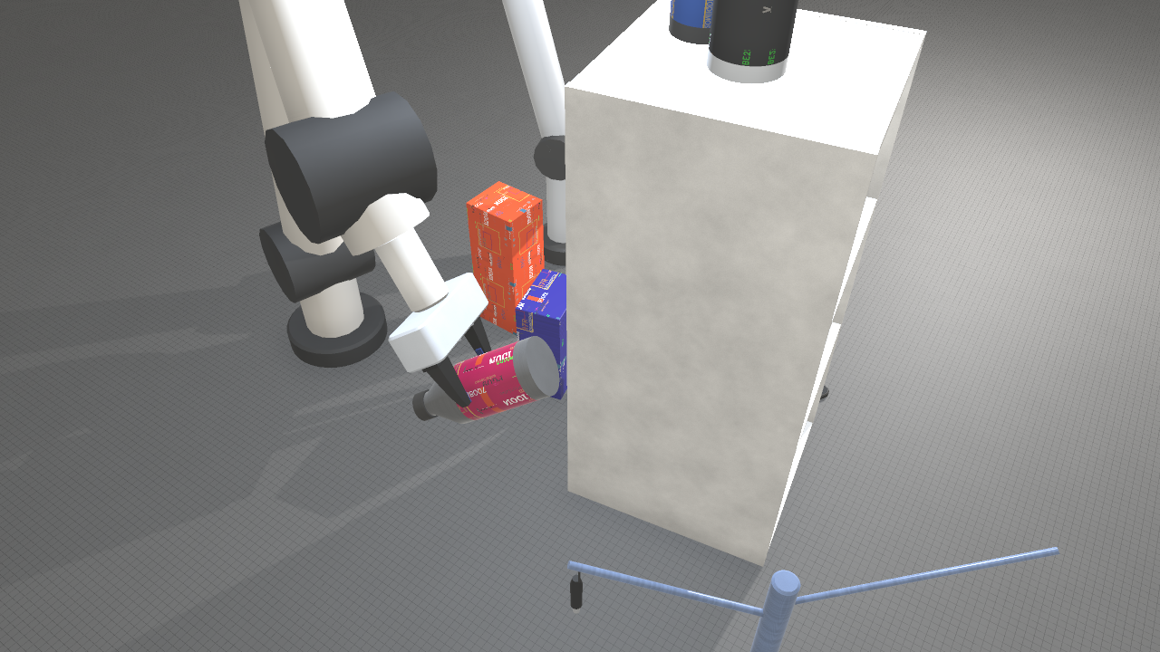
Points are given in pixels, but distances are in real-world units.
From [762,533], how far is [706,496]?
7.4 cm

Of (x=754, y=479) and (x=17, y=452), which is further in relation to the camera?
(x=17, y=452)

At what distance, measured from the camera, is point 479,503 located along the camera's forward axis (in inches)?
40.10

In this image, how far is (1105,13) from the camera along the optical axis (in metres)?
2.178

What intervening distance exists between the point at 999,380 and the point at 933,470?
214 mm

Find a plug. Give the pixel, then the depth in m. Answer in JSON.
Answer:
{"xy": [575, 594], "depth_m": 0.636}

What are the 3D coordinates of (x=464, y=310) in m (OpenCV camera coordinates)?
(-0.113, -0.015, 0.811)

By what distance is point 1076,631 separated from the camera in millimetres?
899

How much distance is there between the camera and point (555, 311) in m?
1.060

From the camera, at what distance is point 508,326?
124.1cm

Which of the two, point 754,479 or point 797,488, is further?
point 797,488

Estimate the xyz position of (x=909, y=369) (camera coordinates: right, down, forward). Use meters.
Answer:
(0.473, 0.062, 1.196)

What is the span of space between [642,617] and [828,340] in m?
0.377

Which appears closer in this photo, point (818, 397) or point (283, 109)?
point (283, 109)

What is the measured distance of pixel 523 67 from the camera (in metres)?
1.178

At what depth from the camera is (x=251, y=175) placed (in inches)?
61.90

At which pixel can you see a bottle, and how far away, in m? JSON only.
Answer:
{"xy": [495, 382], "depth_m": 0.793}

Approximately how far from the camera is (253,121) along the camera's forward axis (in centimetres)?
172.5

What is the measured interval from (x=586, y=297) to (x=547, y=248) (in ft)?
1.816
